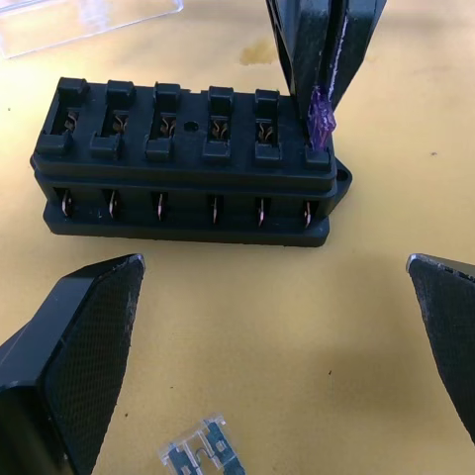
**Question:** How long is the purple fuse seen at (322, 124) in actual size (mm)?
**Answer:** 16 mm

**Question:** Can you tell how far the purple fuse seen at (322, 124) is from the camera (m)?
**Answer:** 0.106 m

